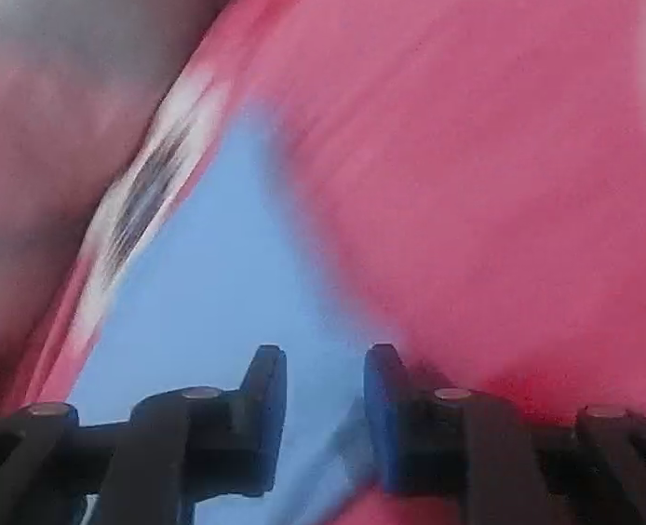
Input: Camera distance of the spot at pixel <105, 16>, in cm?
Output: Roughly 58.8 cm.
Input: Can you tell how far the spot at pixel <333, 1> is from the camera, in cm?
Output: That's 37.8 cm.
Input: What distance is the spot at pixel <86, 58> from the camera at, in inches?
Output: The depth is 24.1 in.
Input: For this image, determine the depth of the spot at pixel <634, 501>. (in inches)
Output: 2.6 in or so.
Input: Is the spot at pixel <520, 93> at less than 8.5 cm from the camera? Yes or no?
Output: No.
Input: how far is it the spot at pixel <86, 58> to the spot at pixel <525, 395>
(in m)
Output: Just about 0.587 m.
